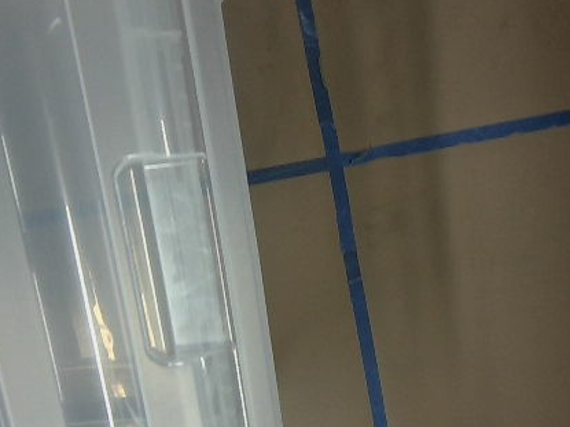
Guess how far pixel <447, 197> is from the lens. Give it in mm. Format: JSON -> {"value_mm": 430}
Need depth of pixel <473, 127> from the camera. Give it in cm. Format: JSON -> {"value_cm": 42.0}
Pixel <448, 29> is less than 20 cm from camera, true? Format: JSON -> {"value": false}
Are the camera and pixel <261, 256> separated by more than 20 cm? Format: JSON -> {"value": true}
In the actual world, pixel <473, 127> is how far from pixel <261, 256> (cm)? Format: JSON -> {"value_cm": 16.9}
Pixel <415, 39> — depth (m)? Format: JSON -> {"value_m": 0.412}
